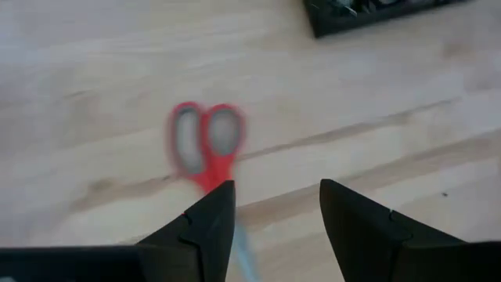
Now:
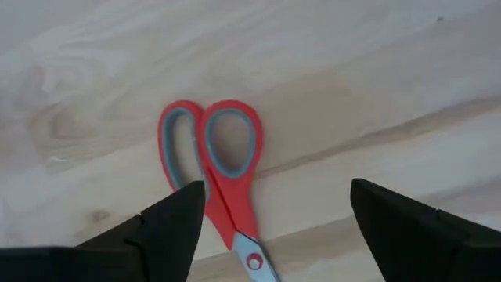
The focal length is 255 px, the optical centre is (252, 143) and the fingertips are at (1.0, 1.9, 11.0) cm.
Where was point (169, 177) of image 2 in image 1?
[175, 155]
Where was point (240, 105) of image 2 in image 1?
[234, 108]
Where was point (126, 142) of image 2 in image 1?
[139, 126]
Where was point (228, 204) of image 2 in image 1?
[215, 175]
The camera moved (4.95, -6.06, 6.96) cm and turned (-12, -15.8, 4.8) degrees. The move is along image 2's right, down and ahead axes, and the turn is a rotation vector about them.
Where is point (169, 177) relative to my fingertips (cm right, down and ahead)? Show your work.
Match in image 1: (175, 155)
Lens distortion: small
Corrected for the turn = (175, 155) rotated by (12, 15.8, -4.8) degrees = (246, 105)
Disparity in x = 246 - 169 = 77 px
Pixels from centre = 246 - 252 = -6 px
Depth = (focal length × move right - pixels from centre × move ahead) / disparity = (255 × 4.95 - (-6) × 6.96) / 77 = (1262.25 - (-41.76)) / 77 = 1304.01 / 77 = 16.9 cm
Right of the camera = (x - centre x) × depth / focal length = (169 - 252) × 16.9 / 255 = -5.5 cm
Down from the camera = (y - centre y) × depth / focal length = (177 - 143) × 16.9 / 255 = 2.3 cm
From the fingertips = (right, down, depth) - fingertips = (-5.5, 2.3, 16.9) - (1.0, 1.9, 11.0) = (-6.5, 0.4, 5.9) cm
Is that point where the fingertips would close? no
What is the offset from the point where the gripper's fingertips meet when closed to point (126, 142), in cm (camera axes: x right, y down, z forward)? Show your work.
Match in image 1: (139, 126)
Lens distortion: small
Corrected for the turn = (139, 126) rotated by (12, 15.8, -4.8) degrees = (211, 80)
Disparity in x = 211 - 126 = 85 px
Pixels from centre = 211 - 252 = -41 px
Depth = (focal length × move right - pixels from centre × move ahead) / disparity = (255 × 4.95 - (-41) × 6.96) / 85 = (1262.25 - (-285.36)) / 85 = 1547.61 / 85 = 18.2 cm
Right of the camera = (x - centre x) × depth / focal length = (126 - 252) × 18.2 / 255 = -9.0 cm
Down from the camera = (y - centre y) × depth / focal length = (142 - 143) × 18.2 / 255 = -0.1 cm
From the fingertips = (right, down, depth) - fingertips = (-9.0, -0.1, 18.2) - (1.0, 1.9, 11.0) = (-10.0, -2.0, 7.2) cm
Is that point where the fingertips would close? no
